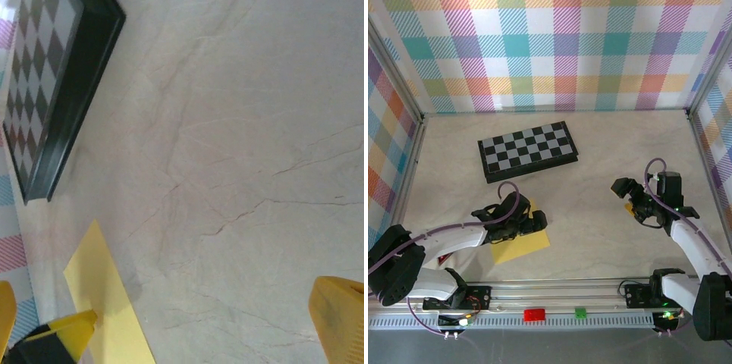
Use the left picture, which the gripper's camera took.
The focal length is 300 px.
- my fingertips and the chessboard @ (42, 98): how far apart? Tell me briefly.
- The Euclidean distance from the gripper fingertips to the chessboard @ (42, 98) is 342 mm.
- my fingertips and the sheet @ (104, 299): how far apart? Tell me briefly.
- The Euclidean distance from the gripper fingertips to the sheet @ (104, 299) is 333 mm.
